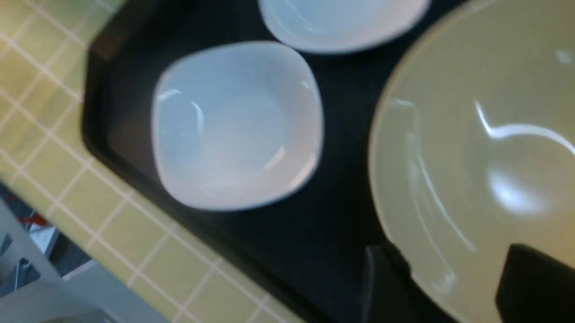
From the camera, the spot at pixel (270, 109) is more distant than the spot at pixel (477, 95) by 46 mm.
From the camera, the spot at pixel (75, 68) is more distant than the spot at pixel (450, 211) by 78 mm.
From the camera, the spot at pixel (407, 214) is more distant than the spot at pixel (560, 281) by 167 mm.
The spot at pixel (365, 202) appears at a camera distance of 307 mm.
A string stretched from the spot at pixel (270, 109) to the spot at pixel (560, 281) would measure 258 mm.
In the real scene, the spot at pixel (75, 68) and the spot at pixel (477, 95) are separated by 334 mm, point to point.
